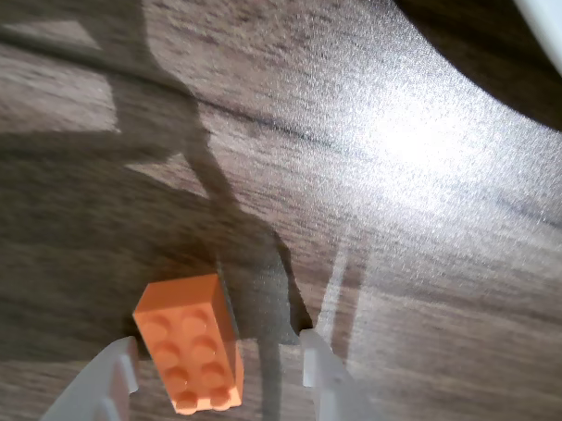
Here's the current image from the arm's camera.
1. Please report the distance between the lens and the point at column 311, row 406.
3.5 inches.
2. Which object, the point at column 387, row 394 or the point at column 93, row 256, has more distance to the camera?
The point at column 387, row 394, it's more distant.
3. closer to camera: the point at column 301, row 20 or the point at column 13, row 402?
The point at column 301, row 20, it seems.
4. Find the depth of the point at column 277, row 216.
2.6 inches or so.
